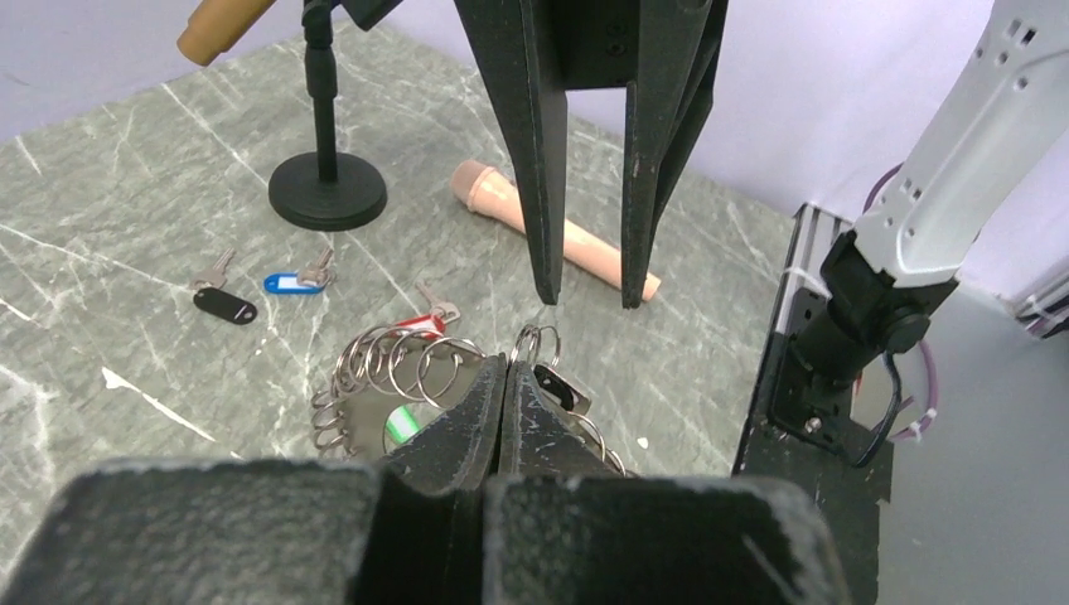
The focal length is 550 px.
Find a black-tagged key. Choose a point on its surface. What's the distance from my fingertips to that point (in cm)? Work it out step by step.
Where the fingertips would meet: pixel (510, 369), depth ≈ 14.9 cm
Black-tagged key: pixel (213, 301), depth ≈ 42.7 cm
Forward = object depth - fingertip depth = 42.7 - 14.9 = 27.8 cm
Right of the fingertips ≈ -24.6 cm
Down from the fingertips ≈ -2.1 cm
Total distance = √(forward² + right² + down²) = √(27.8² + (-24.6)² + (-2.1)²) = 37.2 cm
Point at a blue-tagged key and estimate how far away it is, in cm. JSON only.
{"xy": [280, 284], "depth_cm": 45.5}
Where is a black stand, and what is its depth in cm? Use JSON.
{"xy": [324, 188], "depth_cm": 52.3}
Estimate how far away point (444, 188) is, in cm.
59.0
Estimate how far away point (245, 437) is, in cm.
36.8
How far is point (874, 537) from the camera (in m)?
0.417
